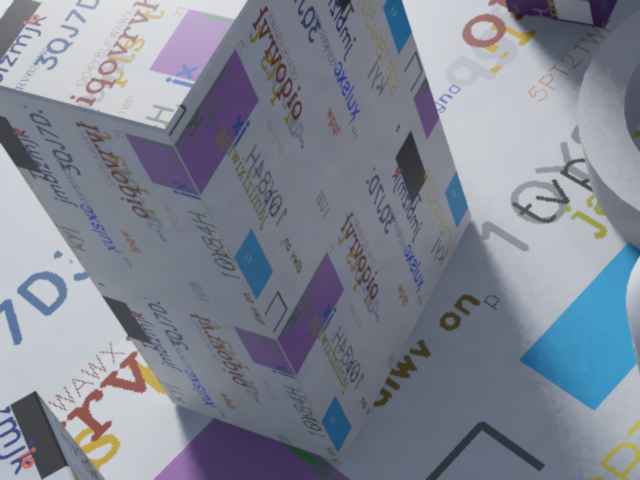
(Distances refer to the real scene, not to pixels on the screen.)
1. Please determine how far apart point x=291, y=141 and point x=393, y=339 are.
About 11.0 cm.
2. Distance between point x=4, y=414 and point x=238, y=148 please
It's about 10.8 cm.
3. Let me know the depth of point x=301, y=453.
52.5 cm from the camera.
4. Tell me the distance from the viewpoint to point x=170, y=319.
I'd say 48.6 cm.
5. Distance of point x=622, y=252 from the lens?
Around 53.7 cm.
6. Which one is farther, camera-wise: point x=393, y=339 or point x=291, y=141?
Point x=393, y=339 is further.
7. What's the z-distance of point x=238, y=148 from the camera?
About 41.8 cm from the camera.
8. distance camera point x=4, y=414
Somewhere near 46.5 cm.
